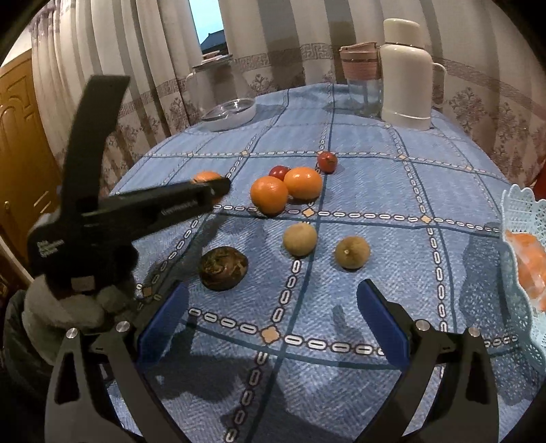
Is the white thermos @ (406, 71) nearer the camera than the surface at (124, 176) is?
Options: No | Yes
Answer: Yes
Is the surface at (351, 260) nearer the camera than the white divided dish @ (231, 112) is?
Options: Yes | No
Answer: Yes
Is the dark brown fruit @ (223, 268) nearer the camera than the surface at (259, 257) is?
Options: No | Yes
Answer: Yes
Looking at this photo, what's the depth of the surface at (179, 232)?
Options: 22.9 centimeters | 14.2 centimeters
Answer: 22.9 centimeters
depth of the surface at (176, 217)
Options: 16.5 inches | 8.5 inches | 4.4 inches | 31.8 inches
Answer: 4.4 inches
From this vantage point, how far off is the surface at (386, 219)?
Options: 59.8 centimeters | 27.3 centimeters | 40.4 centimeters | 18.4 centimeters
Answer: 18.4 centimeters
